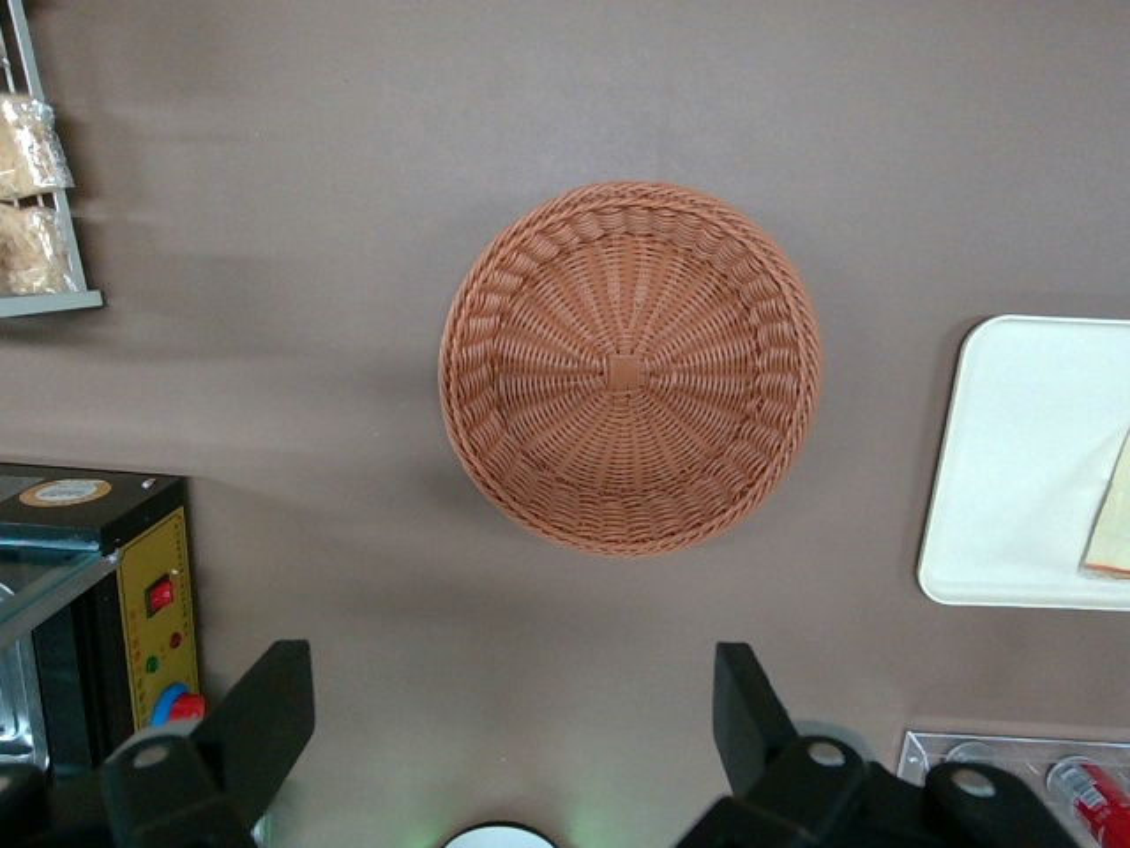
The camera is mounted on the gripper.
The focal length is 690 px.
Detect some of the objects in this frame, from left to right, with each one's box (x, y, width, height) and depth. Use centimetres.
clear plastic food package: [0, 203, 76, 92]; 50.9 cm
black and yellow machine: [0, 463, 203, 318]; 50.8 cm
round wicker basket: [440, 182, 379, 373]; 56.6 cm
white rectangular tray: [918, 316, 212, 294]; 59.2 cm

